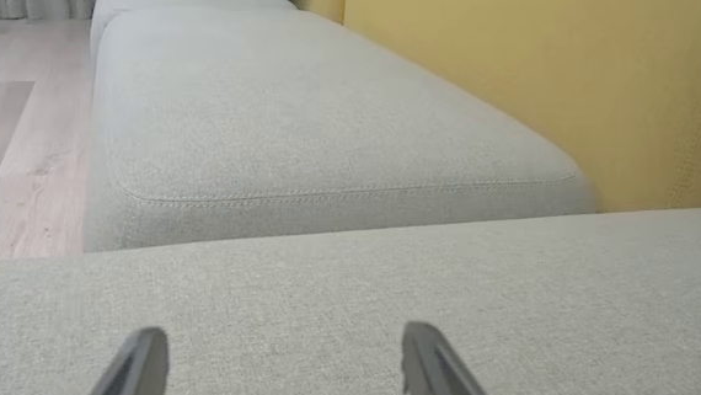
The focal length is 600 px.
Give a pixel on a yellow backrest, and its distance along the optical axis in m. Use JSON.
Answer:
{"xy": [649, 7], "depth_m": 0.727}

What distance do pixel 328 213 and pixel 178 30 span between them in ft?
2.321

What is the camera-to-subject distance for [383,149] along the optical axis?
0.672m

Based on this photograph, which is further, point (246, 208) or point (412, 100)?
point (412, 100)

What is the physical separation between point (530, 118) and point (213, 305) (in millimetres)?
679

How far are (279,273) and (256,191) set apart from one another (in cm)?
22.7

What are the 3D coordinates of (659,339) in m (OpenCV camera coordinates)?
(0.164, 0.076, 0.329)

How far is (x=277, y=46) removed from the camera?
1055mm

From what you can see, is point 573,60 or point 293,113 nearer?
point 293,113

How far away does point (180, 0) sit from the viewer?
157.2cm

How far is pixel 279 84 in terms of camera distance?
2.658ft

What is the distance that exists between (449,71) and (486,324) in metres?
0.842

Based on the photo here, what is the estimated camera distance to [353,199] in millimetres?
618

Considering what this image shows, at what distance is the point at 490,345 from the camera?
1.018ft

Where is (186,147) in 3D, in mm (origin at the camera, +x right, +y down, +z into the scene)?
(-171, -53, 628)

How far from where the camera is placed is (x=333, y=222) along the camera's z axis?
606 mm

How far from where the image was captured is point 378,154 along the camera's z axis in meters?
0.663

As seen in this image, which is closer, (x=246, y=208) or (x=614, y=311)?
(x=614, y=311)
